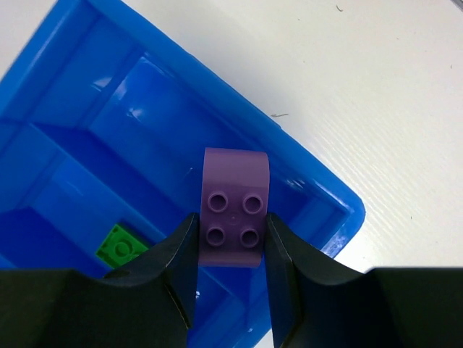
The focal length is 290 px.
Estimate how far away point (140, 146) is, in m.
0.232
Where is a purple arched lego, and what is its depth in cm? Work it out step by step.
Position in the image: (234, 210)
Opposite edges: (229, 266), (238, 150)
Apparent size = sqrt((238 - 229)^2 + (266 - 150)^2) = 116 px
Real size: about 5.8 cm
Distance from the camera = focal length * real size / apparent size = 290 * 5.8 / 116 = 14.5 cm
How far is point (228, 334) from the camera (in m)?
0.166
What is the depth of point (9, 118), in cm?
16.3
